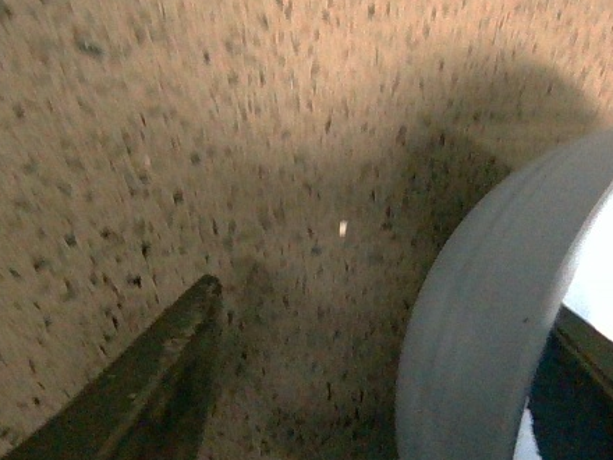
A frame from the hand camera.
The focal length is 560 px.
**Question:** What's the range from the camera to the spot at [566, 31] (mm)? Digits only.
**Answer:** 160

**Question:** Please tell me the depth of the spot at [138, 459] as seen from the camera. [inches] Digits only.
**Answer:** 3

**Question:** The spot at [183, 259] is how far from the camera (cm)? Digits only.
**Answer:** 11

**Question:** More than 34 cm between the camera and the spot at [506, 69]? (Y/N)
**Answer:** N

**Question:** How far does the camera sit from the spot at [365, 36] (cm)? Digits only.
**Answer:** 12

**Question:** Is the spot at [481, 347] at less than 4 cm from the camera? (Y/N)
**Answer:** N

